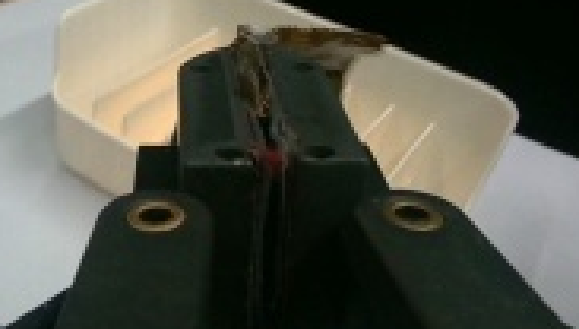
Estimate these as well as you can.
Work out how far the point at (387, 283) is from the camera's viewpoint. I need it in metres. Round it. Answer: It's roughly 0.07 m from the lens.
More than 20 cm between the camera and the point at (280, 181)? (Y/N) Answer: N
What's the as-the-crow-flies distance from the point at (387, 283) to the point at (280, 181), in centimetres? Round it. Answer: Just about 2 cm.
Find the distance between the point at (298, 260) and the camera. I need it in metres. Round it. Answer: Roughly 0.08 m from the viewpoint.
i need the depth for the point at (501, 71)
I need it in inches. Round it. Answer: It's about 46 in away.
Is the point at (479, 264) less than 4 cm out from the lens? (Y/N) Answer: N
